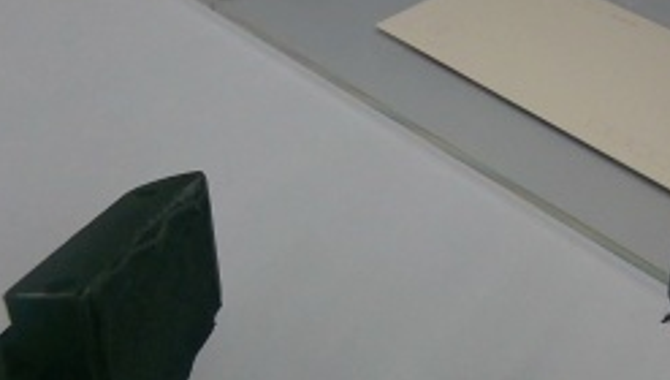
Estimate how far from the lens the surface at (x=259, y=131) is. I need it in cm. No need to be exact. Digits only. -> 23
I want to know how far the surface at (x=93, y=278) is from the camera. I need it in cm. No need to be exact. Digits only. -> 7
How far away does the surface at (x=286, y=327) sit from the point where this was shot? I need it in cm. No need to be exact. Digits only. -> 17
Which has the larger depth value, the surface at (x=622, y=324) or the surface at (x=275, y=169)? -> surface at (x=275, y=169)
Determine the distance from the surface at (x=318, y=93) to the surface at (x=259, y=131). I need it in cm. No need to be exact. Digits only. -> 4
